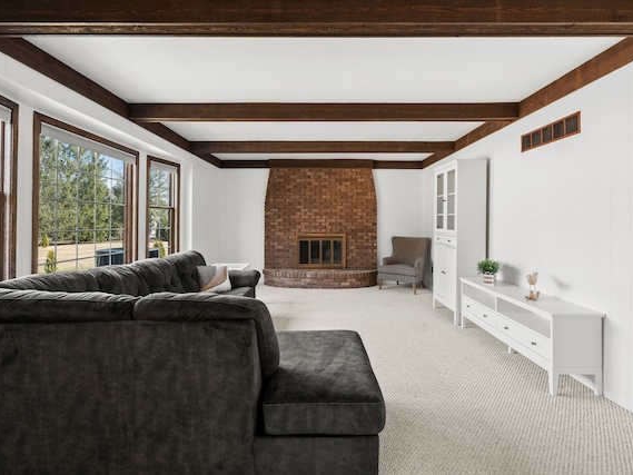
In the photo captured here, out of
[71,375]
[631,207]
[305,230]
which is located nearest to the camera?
[71,375]

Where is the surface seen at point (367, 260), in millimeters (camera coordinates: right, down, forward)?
(1032, 471, 7825)

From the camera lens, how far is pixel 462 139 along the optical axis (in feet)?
19.1

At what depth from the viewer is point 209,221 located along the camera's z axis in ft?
23.2

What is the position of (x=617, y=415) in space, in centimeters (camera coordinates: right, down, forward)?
(194, 114, 250)

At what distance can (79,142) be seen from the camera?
152 inches

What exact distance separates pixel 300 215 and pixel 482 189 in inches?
150

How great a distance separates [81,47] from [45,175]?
1288mm

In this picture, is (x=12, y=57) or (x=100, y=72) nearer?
(x=12, y=57)

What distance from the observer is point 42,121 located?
332 cm

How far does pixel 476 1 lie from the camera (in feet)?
6.96

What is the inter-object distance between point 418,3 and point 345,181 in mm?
5637

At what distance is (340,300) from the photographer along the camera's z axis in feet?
20.2

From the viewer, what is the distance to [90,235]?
166 inches

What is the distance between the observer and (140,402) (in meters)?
1.61

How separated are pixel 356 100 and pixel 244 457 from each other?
3.48 meters

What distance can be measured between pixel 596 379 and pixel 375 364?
5.28 ft

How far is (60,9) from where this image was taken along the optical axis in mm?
2153

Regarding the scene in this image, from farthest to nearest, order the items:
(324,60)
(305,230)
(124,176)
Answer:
1. (305,230)
2. (124,176)
3. (324,60)

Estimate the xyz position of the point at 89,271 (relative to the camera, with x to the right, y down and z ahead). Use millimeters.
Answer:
(-1641, 250, 2811)

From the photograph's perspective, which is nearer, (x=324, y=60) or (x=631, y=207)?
(x=631, y=207)

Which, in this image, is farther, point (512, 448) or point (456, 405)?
point (456, 405)

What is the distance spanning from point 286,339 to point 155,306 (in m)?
1.00
